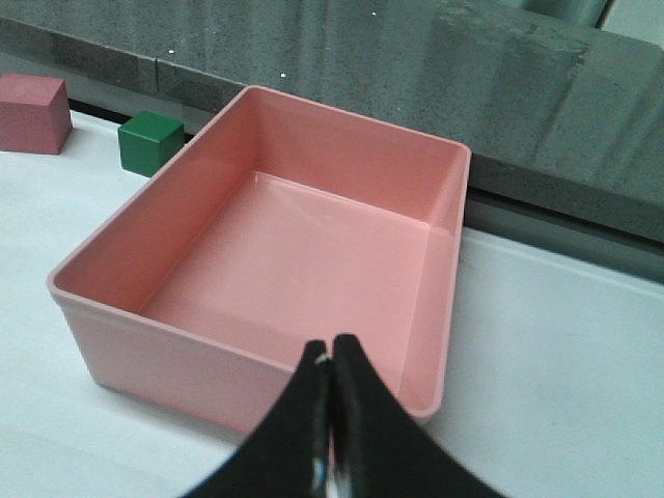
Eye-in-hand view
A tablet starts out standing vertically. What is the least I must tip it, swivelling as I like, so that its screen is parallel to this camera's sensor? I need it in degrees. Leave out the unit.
41

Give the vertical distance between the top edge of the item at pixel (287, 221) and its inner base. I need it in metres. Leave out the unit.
0.096

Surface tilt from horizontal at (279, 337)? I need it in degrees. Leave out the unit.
1

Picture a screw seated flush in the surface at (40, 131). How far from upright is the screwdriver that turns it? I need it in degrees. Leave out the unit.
90

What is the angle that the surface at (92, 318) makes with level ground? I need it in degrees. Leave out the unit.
85

